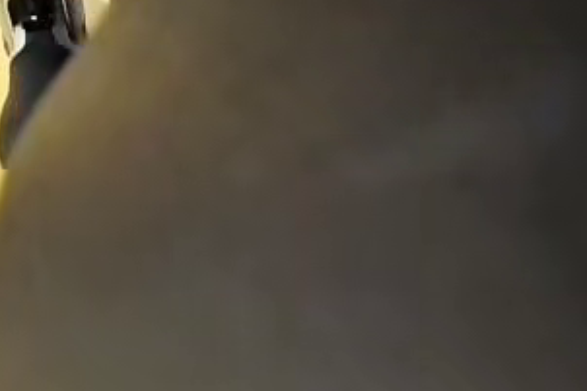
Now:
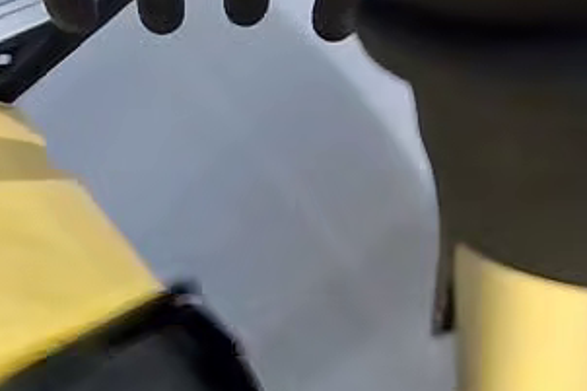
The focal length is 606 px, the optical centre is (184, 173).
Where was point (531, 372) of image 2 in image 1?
moved
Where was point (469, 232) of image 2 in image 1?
on the gripper
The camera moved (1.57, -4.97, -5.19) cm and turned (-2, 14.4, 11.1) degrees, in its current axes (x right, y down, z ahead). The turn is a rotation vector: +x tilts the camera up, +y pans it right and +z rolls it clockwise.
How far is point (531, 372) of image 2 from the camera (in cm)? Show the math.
Match in image 1: it moved, so can't triangulate
Estimated depth ≈ 6.6 cm
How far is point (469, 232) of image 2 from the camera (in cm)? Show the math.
Match in image 1: it moves with the camera, so can't triangulate
Estimated depth ≈ 6.5 cm
